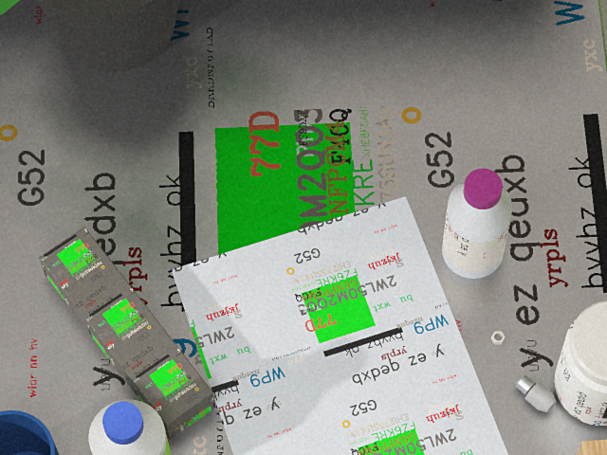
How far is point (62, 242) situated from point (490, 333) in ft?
1.192

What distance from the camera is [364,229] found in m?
1.669

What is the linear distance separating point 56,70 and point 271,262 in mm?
267

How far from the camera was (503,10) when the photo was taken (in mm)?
1756

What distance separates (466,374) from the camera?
5.296 feet

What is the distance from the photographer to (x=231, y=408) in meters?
1.605

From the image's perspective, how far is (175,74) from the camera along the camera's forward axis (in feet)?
5.688

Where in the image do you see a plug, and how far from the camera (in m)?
(536, 393), 1.588 m

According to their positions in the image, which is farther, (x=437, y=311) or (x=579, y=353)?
(x=437, y=311)

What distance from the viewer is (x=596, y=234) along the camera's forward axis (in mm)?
1665

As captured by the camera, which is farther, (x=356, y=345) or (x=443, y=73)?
(x=443, y=73)

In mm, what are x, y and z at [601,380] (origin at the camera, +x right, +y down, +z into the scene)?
(229, 117, 1506)

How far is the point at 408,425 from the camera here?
62.87 inches

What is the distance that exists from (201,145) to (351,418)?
0.280 metres

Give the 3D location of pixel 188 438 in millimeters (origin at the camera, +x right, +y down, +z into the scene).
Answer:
(-94, 171, 1595)

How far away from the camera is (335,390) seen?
1.610 meters

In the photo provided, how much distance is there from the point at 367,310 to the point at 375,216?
8.6 cm

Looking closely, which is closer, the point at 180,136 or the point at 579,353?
the point at 579,353
